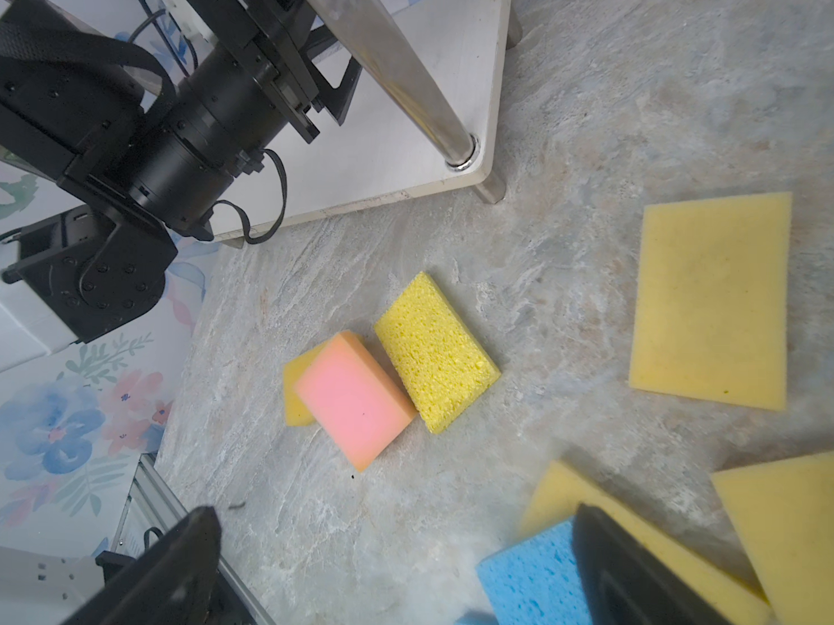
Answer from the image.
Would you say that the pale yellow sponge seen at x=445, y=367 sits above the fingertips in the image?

yes

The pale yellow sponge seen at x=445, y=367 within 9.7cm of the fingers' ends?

no

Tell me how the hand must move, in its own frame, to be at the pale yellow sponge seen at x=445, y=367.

right: 4.5cm, down: 10.0cm and forward: 21.1cm

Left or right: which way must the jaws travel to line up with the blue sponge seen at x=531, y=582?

right

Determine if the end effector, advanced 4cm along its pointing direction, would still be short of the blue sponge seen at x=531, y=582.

yes

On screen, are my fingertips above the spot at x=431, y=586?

yes

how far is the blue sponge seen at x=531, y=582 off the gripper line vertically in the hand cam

down: 15.6cm

